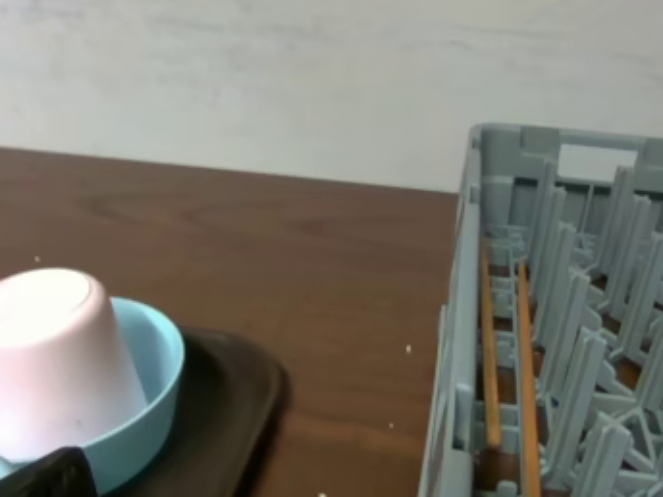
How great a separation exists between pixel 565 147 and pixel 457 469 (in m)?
0.38

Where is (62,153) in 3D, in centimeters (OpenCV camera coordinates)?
(-28.0, -9.9, 68.4)

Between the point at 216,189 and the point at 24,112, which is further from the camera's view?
the point at 24,112

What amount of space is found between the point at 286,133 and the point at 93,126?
0.673 feet

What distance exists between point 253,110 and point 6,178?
0.797 ft

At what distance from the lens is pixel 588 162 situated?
1.598 ft

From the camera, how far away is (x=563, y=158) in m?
0.50

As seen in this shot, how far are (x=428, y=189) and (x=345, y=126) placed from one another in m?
0.10

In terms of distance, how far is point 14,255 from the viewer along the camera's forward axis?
1.624 ft

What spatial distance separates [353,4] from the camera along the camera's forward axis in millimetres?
555

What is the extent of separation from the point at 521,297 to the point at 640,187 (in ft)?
0.48

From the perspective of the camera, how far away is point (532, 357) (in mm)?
371

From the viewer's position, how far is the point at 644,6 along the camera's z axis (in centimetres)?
50.1

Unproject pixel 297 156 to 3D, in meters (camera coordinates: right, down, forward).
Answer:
(-0.032, -0.091, 0.633)

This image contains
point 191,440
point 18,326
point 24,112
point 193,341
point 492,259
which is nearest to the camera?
point 18,326

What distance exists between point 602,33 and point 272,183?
327 millimetres

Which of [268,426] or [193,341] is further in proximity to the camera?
[193,341]

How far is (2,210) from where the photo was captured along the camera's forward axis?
563mm

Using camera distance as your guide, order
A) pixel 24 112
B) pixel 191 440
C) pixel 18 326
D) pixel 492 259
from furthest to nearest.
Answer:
pixel 24 112
pixel 492 259
pixel 191 440
pixel 18 326

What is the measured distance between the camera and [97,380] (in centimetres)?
27.4

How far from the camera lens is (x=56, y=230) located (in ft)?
1.75

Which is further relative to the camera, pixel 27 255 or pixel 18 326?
pixel 27 255

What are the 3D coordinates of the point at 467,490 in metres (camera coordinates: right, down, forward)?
(0.040, 0.070, 0.176)
